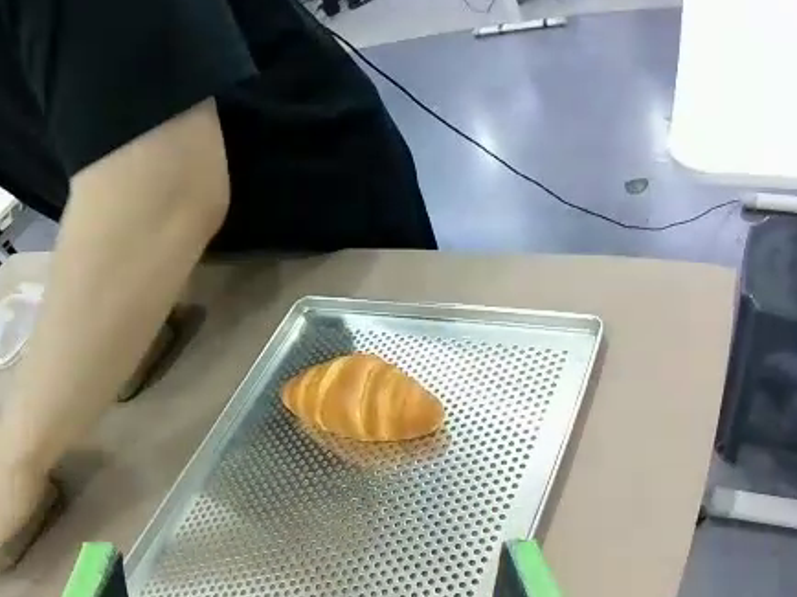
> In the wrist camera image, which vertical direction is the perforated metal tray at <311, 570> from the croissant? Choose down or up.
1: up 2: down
2: down
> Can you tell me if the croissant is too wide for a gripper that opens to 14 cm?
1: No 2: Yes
1: No
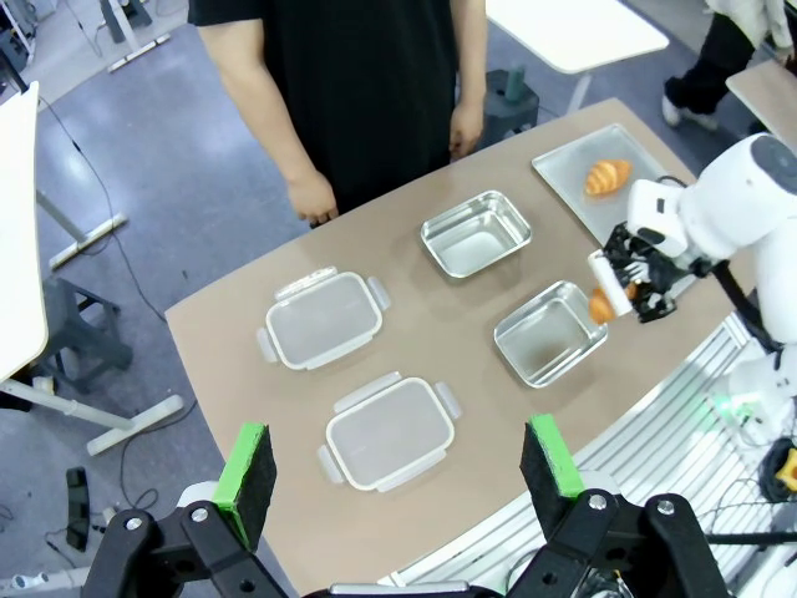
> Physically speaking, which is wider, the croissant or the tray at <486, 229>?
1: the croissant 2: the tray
2: the tray
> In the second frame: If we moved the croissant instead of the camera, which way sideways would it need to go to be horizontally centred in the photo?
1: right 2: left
2: left
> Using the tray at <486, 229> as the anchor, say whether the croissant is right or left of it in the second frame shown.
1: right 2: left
1: right
